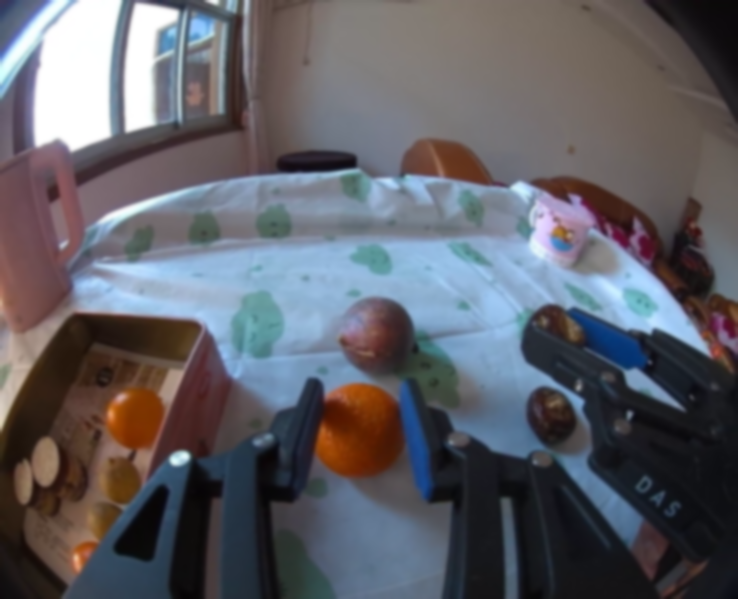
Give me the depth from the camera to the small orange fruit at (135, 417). 10.9 cm
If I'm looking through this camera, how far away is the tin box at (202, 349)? 13.0 cm
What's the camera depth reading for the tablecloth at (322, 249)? 30.9 cm
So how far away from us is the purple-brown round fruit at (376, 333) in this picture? 15.8 cm
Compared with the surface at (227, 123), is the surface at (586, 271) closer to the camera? yes
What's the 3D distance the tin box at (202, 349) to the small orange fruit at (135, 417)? 5.8 cm
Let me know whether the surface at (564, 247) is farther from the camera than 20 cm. yes
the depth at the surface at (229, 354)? 18.2 cm
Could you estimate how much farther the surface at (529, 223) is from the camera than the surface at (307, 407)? 30.7 cm
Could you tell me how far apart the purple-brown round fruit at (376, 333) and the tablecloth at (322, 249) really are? 18.1 cm
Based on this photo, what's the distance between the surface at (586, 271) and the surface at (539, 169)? 247.8 cm
